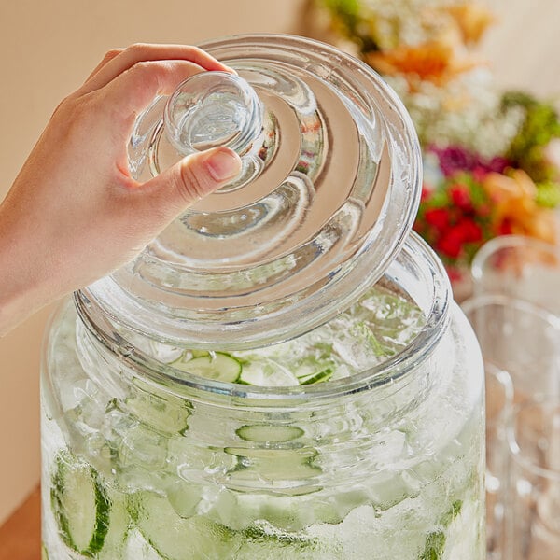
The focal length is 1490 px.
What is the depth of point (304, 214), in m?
0.70
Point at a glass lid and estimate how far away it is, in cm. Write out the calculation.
Position in the image: (275, 203)
Opposite edges: (166, 340), (365, 65)
Apparent size = sqrt((365 - 166)**2 + (340 - 65)**2) = 339 px
Physical size ~ 15.8 cm
Distance from the camera = focal length * physical size / apparent size = 1490 * 15.8 / 339 = 69.4 cm
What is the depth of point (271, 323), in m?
0.66
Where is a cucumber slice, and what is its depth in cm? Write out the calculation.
Position in the image: (79, 504)
Opposite edges: (66, 451), (91, 555)
Apparent size = sqrt((91 - 66)**2 + (555 - 451)**2) = 107 px
Physical size ~ 5.2 cm
Distance from the camera = focal length * physical size / apparent size = 1490 * 5.2 / 107 = 72.4 cm
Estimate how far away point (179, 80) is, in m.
0.67
